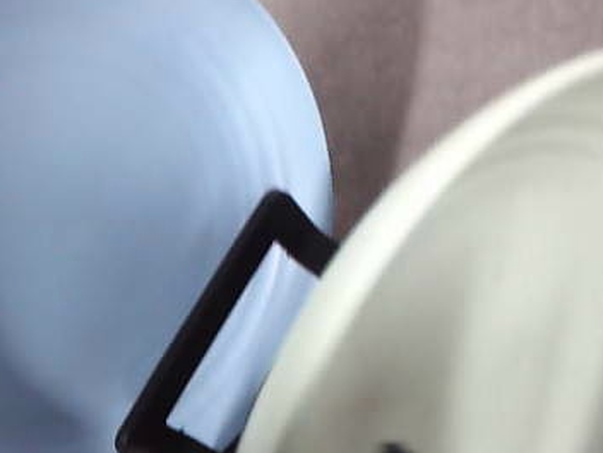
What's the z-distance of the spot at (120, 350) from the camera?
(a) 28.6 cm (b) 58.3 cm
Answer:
a
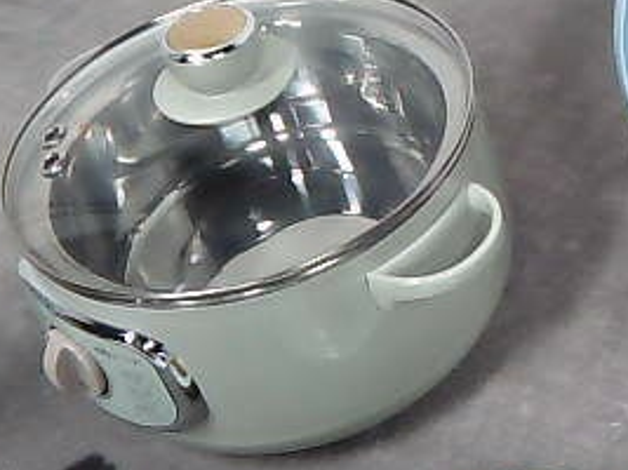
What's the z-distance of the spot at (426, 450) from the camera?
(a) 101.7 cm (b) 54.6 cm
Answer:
b
